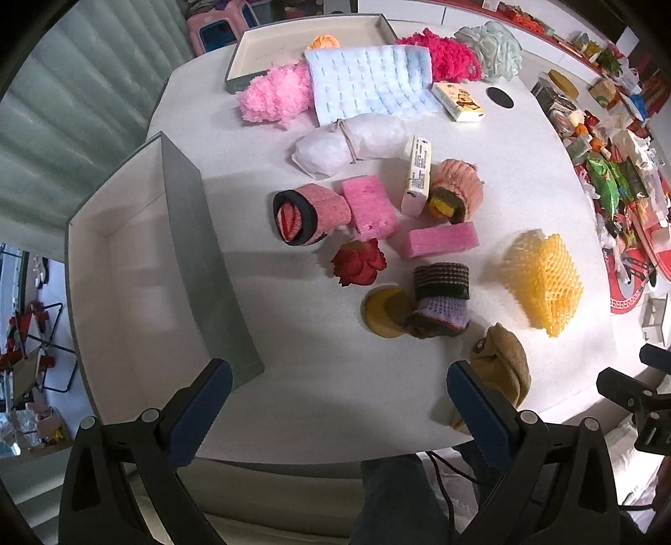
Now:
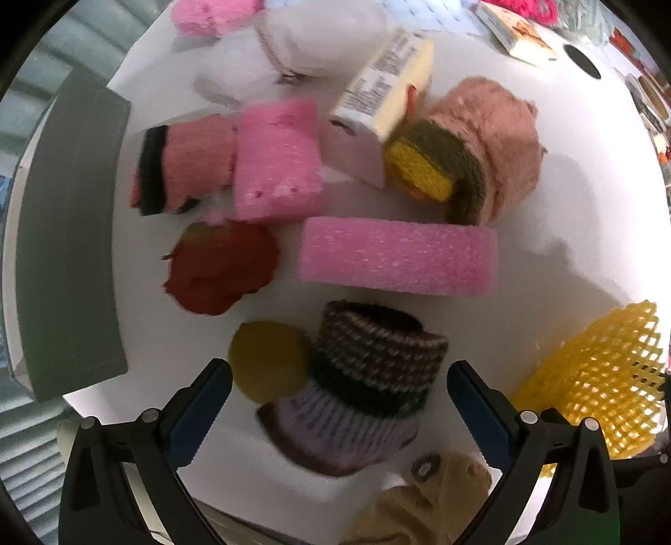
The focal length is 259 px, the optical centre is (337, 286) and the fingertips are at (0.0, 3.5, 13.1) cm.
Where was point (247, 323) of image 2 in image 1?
[371, 291]
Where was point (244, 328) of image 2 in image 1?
[371, 293]
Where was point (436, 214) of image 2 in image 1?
[447, 221]
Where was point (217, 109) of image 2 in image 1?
[304, 178]
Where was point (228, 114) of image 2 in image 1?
[319, 182]
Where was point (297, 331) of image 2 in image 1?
[399, 286]
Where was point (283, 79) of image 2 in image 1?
[353, 162]
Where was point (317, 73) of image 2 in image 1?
[369, 157]
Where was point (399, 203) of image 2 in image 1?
[427, 222]
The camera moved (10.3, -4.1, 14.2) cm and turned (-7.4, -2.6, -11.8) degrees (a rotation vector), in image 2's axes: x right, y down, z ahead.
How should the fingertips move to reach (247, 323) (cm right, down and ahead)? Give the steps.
Match in image 1: (371, 291)
Lens distortion: small
Corrected for the turn = (371, 291) rotated by (7.4, 2.6, 11.8) degrees = (385, 266)
Disparity in x = 385 - 247 = 138 px
Pixels from centre = 385 - 337 = 48 px
Depth = (focal length * move right - pixels from centre * move ahead) / disparity = (259 * 10.3 - 48 * 14.2) / 138 = (2667.7 - 681.6) / 138 = 1986.1 / 138 = 14.4 cm
Right of the camera: about -5.3 cm
Down from the camera: about 2.2 cm
Offset = (right, down, depth) - fingertips = (-5.3, 2.2, 14.4) - (0.0, 3.5, 13.1) = (-5.3, -1.3, 1.3) cm
Between the fingers? no
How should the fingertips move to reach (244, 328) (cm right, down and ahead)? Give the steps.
Match in image 1: (371, 293)
Lens distortion: small
Corrected for the turn = (371, 293) rotated by (7.4, 2.6, 11.8) degrees = (384, 268)
Disparity in x = 384 - 244 = 140 px
Pixels from centre = 384 - 337 = 47 px
Depth = (focal length * move right - pixels from centre * move ahead) / disparity = (259 * 10.3 - 47 * 14.2) / 140 = (2667.7 - 667.4) / 140 = 2000.3 / 140 = 14.3 cm
Right of the camera: about -5.5 cm
Down from the camera: about 2.5 cm
Offset = (right, down, depth) - fingertips = (-5.5, 2.5, 14.3) - (0.0, 3.5, 13.1) = (-5.5, -1.0, 1.2) cm
Between the fingers? no
